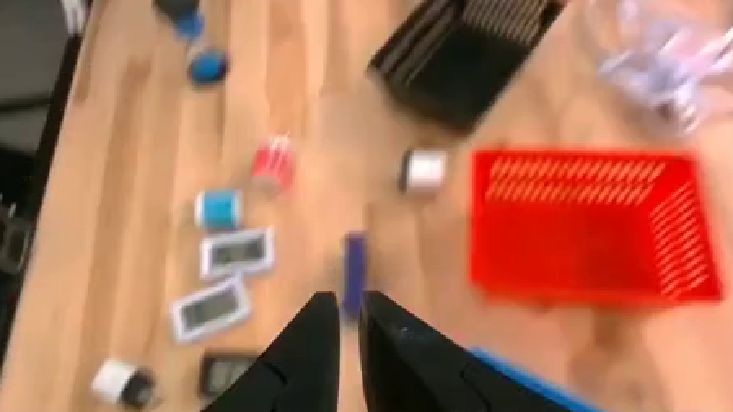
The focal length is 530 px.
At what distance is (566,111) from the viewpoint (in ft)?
1.617

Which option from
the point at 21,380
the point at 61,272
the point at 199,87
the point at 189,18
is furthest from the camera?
the point at 199,87

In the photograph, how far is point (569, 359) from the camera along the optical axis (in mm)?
390

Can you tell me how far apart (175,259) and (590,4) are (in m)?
0.468

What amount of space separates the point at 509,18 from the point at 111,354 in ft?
1.541

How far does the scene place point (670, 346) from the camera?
38.9 cm

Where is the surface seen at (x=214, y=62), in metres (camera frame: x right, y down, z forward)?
(-0.163, -0.152, 0.552)

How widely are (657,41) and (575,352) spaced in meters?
0.297

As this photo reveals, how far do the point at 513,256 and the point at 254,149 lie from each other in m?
0.254

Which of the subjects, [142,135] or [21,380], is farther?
[142,135]

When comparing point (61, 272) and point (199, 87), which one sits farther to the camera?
point (199, 87)

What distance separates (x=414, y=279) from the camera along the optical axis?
42.8 cm

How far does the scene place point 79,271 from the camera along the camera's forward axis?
45.3 centimetres

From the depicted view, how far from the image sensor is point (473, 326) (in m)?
0.406

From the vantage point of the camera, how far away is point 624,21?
1.742 ft

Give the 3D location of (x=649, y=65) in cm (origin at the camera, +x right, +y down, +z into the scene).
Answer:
(24.3, -12.1, 49.0)

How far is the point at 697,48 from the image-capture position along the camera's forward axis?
49.8 centimetres

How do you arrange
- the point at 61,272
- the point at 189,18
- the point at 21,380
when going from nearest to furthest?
the point at 21,380 → the point at 61,272 → the point at 189,18

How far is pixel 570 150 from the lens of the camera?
407 mm

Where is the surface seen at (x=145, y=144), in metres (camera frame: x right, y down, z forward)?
(-0.225, -0.064, 0.520)

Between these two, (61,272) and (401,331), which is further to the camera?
(61,272)

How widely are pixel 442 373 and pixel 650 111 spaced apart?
48.5 centimetres

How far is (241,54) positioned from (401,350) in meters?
0.544
